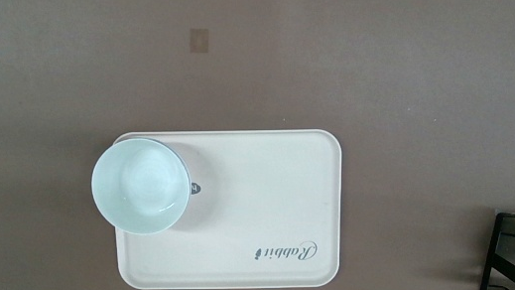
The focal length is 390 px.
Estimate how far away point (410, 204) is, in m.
0.53
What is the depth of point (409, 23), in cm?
48.8
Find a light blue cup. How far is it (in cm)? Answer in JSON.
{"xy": [141, 180], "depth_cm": 50.4}
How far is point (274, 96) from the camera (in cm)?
50.3
